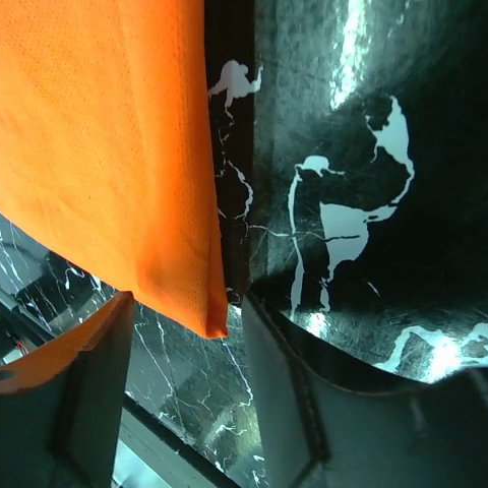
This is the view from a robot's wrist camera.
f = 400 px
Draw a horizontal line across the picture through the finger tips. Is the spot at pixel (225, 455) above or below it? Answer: The spot at pixel (225, 455) appears below the finger tips in the picture.
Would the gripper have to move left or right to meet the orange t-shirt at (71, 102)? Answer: From what I can see, left.
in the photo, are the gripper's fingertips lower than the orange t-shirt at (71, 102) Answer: Yes.
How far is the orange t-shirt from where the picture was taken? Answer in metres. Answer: It's about 0.129m away.
